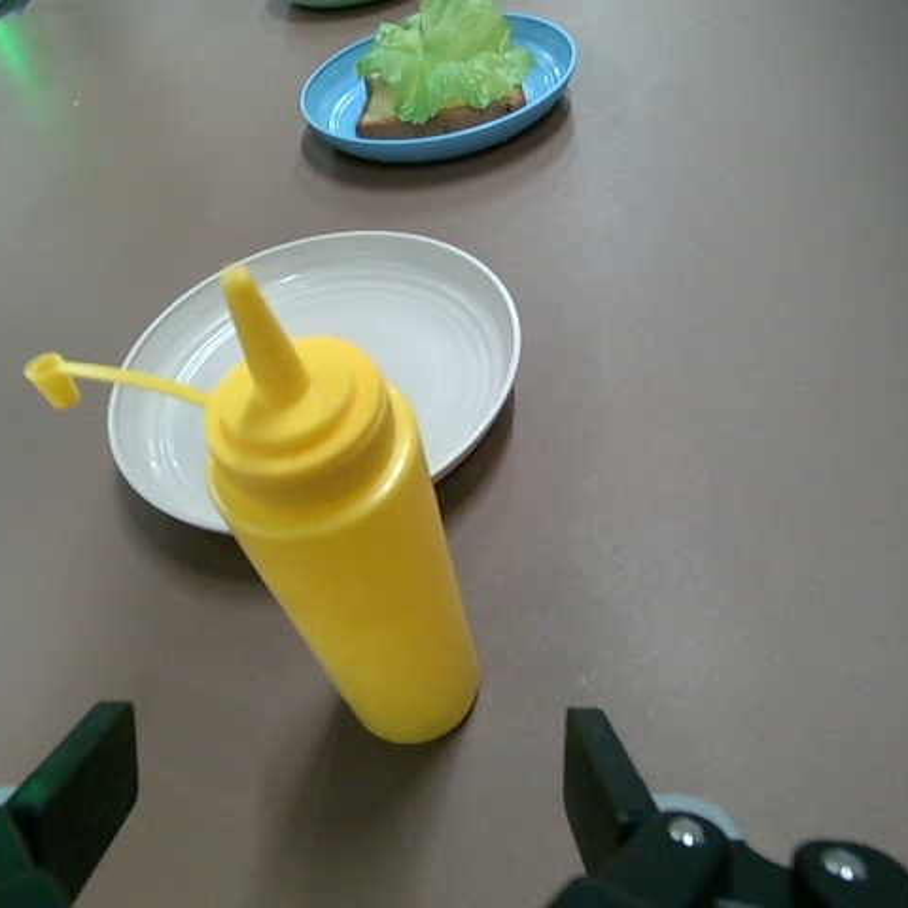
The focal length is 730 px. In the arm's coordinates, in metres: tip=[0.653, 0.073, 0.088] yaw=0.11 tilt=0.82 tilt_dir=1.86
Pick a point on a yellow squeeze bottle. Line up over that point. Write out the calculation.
Yellow squeeze bottle: pixel (343, 551)
Going straight down, the gripper lands at: (424, 818)
Error right in the image ≈ 0.005 m (measured parallel to the ground, though from here the point appears left of the landing spot)
Error up in the image ≈ 0.022 m
Image right, in the arm's axes = (cos(yaw), sin(yaw)) = (cos(0.11), sin(0.11)) = (0.994, 0.110)
Image up, in the arm's axes = (-sin(yaw), cos(yaw)) = (-0.110, 0.994)
Move = error right × image right + error up × image up = 0.005 × (0.994, 0.110) + 0.022 × (-0.110, 0.994) = (0.003, 0.022) m
Goal = tip + move = (0.653, 0.073) + (0.003, 0.022) = (0.656, 0.095) m
Length of the move = √(0.003² + 0.022²) = 0.022 m
Lined up before the move (within 0.02 m)? 0.022 ≥ 0.02, so no
